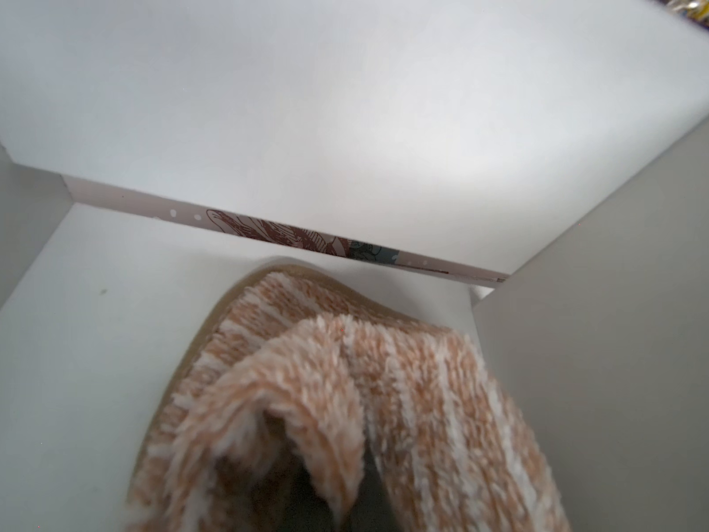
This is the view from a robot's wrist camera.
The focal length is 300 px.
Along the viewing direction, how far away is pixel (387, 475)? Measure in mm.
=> 105 mm
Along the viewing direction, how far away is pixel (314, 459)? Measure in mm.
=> 77 mm
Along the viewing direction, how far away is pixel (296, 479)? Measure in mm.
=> 81 mm
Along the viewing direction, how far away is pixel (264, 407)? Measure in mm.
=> 82 mm
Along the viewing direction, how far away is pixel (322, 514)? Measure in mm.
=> 70 mm
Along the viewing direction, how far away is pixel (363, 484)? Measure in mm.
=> 73 mm
